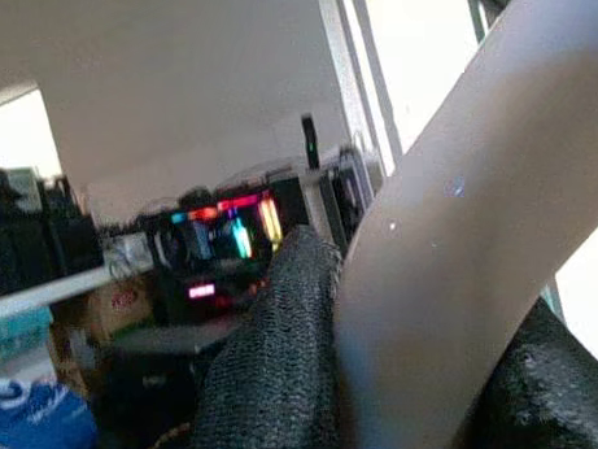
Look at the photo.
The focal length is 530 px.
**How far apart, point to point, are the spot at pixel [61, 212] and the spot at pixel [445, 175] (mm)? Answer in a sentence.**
I get 1283 mm.

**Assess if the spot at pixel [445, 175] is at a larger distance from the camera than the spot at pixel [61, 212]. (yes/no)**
no

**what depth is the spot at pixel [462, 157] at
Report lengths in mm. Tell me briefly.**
Around 59 mm.

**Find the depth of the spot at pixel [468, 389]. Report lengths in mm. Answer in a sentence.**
I'd say 63 mm.

